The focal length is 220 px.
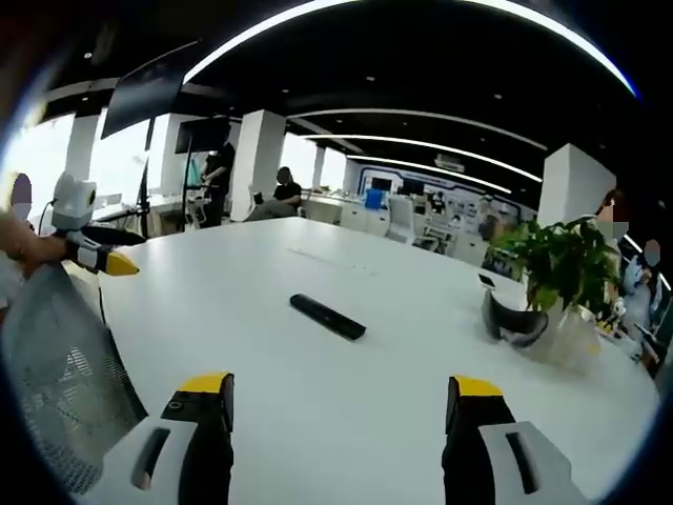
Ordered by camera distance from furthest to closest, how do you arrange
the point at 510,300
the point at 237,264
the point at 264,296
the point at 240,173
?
the point at 240,173
the point at 510,300
the point at 237,264
the point at 264,296

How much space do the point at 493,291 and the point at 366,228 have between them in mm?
2180

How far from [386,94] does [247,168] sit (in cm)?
262.1

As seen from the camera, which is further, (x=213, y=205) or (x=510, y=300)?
(x=213, y=205)

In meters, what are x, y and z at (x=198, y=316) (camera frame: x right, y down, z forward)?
(-0.229, 0.077, 0.309)

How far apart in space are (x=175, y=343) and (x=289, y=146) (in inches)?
205.08

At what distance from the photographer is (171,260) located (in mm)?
481

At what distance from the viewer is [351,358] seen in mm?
293

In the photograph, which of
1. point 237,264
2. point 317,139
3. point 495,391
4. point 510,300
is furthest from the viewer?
point 317,139

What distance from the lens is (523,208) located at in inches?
142.92

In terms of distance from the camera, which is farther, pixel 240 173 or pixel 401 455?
pixel 240 173

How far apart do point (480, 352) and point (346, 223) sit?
266.8cm

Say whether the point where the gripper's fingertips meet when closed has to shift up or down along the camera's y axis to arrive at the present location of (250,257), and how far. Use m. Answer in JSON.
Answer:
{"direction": "up", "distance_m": 0.090}

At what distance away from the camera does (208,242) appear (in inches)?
25.94

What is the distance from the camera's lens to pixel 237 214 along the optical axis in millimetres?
3721

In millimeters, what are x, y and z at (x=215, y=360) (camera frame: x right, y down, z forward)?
(-157, 117, 237)

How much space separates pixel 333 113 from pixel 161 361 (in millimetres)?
4262

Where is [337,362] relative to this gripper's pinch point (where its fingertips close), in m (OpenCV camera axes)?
(-0.012, 0.070, 0.154)

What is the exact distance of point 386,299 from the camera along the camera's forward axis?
0.482 meters

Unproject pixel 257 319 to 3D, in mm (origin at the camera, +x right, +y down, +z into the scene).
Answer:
(-131, 81, 339)

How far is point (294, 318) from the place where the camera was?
36.2cm

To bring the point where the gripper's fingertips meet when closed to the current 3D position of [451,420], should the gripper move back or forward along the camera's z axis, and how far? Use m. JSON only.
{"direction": "back", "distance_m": 0.062}

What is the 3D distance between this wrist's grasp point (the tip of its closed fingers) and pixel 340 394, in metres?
0.137

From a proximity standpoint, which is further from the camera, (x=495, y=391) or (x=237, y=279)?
(x=237, y=279)

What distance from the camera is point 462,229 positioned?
9.056ft

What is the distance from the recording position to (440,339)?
360mm

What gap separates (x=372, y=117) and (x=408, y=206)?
2626mm
